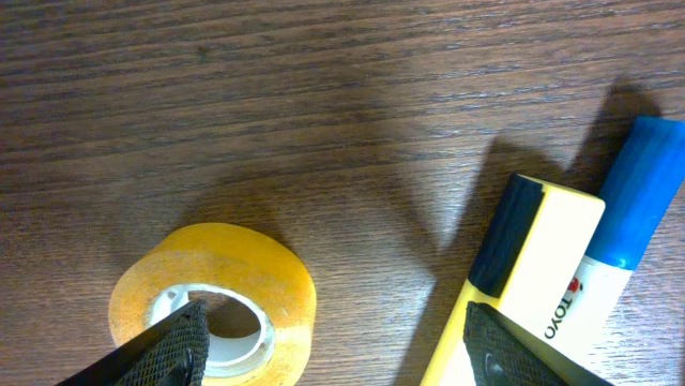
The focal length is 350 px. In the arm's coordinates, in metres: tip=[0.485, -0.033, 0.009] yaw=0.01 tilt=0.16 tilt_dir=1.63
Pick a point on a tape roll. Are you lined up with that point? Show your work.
Tape roll: pixel (215, 257)
Where the gripper would land: (339, 287)
Gap right in the image ≈ -0.032 m
Gap up in the image ≈ 0.019 m
Image right, in the arm's axes = (cos(yaw), sin(yaw)) = (cos(0.01), sin(0.01)) = (1.000, 0.010)
Image up, in the arm's axes = (-sin(yaw), cos(yaw)) = (-0.010, 1.000)
Move = gap right * image right + gap up * image up = -0.032 * (1.000, 0.010) + 0.019 * (-0.010, 1.000) = (-0.032, 0.019) m
Goal = tip + move = (0.485, -0.033) + (-0.032, 0.019) = (0.453, -0.014) m
Distance to move = sqrt((-0.032)^2 + 0.019^2) = 0.037 m
Lined up (within 0.02 m)? 0.037 >= 0.02, so no
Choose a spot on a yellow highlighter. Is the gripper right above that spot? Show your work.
Yellow highlighter: pixel (543, 224)
Where the gripper would land: (339, 287)
Gap right in the image ≈ 0.051 m
Gap up in the image ≈ 0.028 m
Image right, in the arm's axes = (cos(yaw), sin(yaw)) = (cos(0.01), sin(0.01)) = (1.000, 0.010)
Image up, in the arm's axes = (-sin(yaw), cos(yaw)) = (-0.010, 1.000)
Move = gap right * image right + gap up * image up = 0.051 * (1.000, 0.010) + 0.028 * (-0.010, 1.000) = (0.051, 0.029) m
Goal = tip + move = (0.485, -0.033) + (0.051, 0.029) = (0.536, -0.004) m
Distance to move = sqrt(0.051^2 + 0.029^2) = 0.059 m
Lined up (within 0.02 m)? 0.059 >= 0.02, so no
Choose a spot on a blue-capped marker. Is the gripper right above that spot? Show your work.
Blue-capped marker: pixel (643, 181)
Where the gripper would land: (339, 287)
Gap right in the image ≈ 0.077 m
Gap up in the image ≈ 0.038 m
Image right, in the arm's axes = (cos(yaw), sin(yaw)) = (cos(0.01), sin(0.01)) = (1.000, 0.010)
Image up, in the arm's axes = (-sin(yaw), cos(yaw)) = (-0.010, 1.000)
Move = gap right * image right + gap up * image up = 0.077 * (1.000, 0.010) + 0.038 * (-0.010, 1.000) = (0.077, 0.039) m
Goal = tip + move = (0.485, -0.033) + (0.077, 0.039) = (0.562, 0.006) m
Distance to move = sqrt(0.077^2 + 0.039^2) = 0.086 m
Lined up (within 0.02 m)? 0.086 >= 0.02, so no
